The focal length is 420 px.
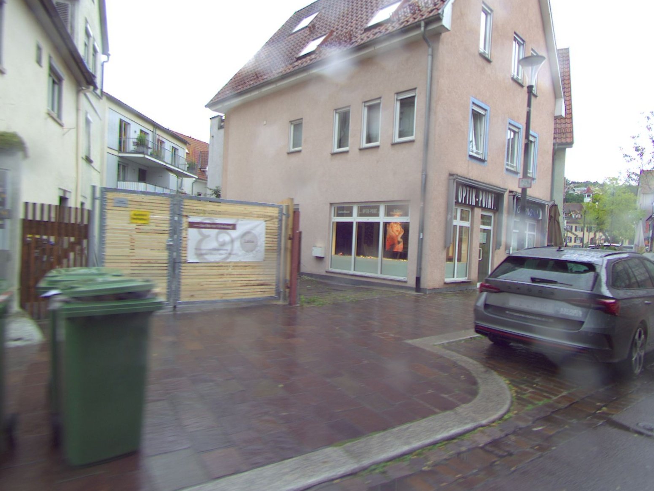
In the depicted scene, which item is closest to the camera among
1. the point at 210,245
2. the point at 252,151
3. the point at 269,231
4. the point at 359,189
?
the point at 210,245

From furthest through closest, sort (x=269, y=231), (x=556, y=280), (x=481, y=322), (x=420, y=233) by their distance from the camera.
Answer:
1. (x=420, y=233)
2. (x=269, y=231)
3. (x=481, y=322)
4. (x=556, y=280)

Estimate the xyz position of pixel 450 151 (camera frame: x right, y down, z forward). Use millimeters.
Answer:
(3248, -2386, 11136)

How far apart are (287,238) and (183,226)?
2052 millimetres

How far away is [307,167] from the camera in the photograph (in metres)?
13.6

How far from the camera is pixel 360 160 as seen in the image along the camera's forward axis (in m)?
12.0

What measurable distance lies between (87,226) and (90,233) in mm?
103

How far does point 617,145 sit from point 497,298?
14728mm

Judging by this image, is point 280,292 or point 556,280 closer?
point 556,280

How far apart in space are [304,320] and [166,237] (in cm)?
743

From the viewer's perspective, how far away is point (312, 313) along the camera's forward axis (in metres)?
13.2

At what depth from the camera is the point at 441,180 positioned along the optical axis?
10880mm

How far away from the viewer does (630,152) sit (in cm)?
1513

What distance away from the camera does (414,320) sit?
10.5m

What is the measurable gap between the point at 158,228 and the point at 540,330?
5662mm

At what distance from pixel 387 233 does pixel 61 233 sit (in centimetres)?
846

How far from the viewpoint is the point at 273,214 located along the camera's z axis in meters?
8.02

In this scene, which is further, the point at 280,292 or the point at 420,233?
the point at 420,233

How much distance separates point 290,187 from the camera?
1413 cm

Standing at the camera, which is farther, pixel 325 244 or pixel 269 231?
pixel 325 244

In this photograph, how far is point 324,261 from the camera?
13041 millimetres

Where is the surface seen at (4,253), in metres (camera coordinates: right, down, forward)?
(-3.81, 0.10, 4.80)

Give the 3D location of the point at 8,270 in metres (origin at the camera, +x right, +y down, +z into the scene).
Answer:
(-3.83, 0.29, 4.89)
